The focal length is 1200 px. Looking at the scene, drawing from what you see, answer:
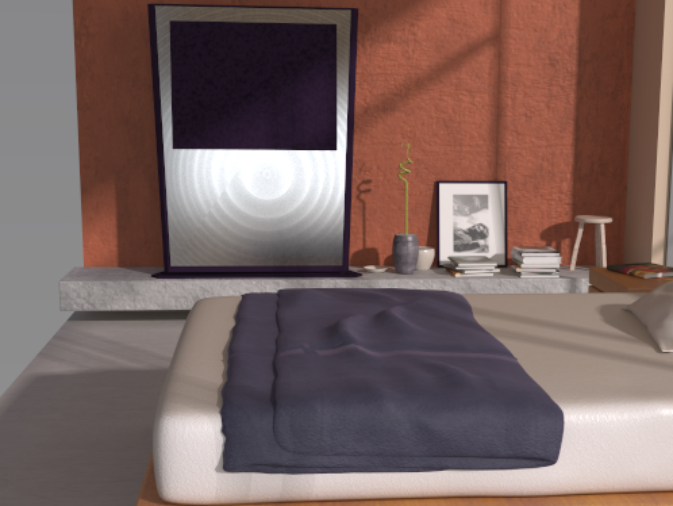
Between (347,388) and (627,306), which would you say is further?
(627,306)

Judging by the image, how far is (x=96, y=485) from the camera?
4250mm

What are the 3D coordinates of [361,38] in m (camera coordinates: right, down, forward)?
(0.16, -1.33, 7.58)

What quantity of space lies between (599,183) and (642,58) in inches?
32.9

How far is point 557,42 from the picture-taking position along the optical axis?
301 inches

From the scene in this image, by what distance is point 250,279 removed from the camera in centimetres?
719

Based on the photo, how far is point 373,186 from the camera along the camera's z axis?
303 inches

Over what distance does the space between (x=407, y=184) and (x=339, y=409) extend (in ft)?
14.4

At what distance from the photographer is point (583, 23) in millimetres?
7645

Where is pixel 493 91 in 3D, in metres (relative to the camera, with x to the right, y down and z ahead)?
(1.00, -1.02, 7.67)

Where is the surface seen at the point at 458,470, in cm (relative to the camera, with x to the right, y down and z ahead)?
(32, 57, 312)

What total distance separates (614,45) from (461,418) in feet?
16.8

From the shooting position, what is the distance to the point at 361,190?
303 inches

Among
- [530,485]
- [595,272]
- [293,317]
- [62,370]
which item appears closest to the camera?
[530,485]

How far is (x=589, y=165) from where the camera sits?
7.76 metres

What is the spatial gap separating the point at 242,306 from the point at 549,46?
12.8ft

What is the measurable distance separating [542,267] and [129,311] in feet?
8.52

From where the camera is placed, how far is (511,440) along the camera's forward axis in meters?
3.07

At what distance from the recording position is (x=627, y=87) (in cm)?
771

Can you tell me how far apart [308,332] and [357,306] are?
0.52 metres

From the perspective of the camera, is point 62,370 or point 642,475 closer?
point 642,475

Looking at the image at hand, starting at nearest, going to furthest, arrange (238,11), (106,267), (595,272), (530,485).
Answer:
(530,485)
(595,272)
(238,11)
(106,267)

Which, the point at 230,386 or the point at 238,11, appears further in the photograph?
the point at 238,11
